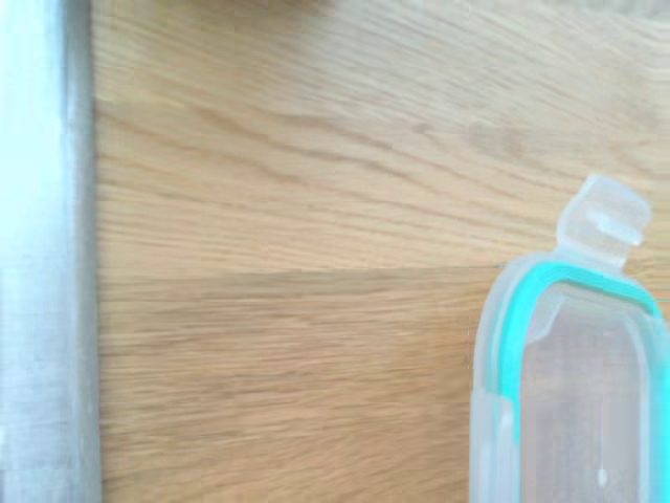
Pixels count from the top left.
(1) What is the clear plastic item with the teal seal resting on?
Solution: A wooden surface
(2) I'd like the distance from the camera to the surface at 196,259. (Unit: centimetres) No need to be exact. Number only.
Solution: 18
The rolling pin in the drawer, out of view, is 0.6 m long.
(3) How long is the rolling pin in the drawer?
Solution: The rolling pin in the drawer is 0.6 m long.
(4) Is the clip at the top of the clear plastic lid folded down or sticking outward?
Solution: The clip is sticking outward.
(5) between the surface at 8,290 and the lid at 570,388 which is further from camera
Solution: lid at 570,388
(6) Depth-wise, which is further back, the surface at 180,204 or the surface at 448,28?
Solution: surface at 448,28
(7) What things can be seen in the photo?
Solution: A clear plastic lid with a teal seal, a wooden surface and a silvery strip along the left edge are in view.
